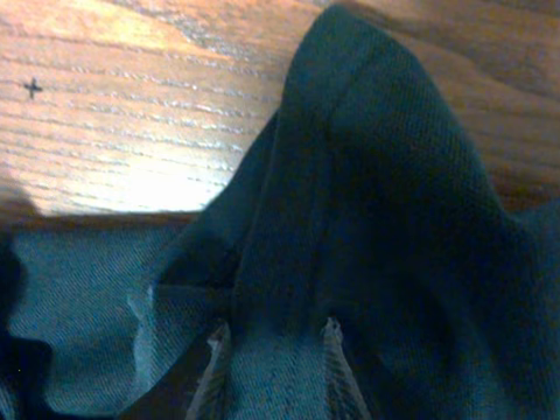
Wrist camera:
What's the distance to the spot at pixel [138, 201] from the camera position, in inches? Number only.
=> 4.7
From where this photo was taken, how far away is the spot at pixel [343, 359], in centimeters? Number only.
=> 7.3
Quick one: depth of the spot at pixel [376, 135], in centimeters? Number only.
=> 10.1
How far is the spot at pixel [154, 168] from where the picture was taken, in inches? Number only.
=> 4.7
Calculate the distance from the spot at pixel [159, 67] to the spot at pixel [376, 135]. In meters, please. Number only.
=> 0.067
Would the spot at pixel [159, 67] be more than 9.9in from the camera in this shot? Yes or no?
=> no
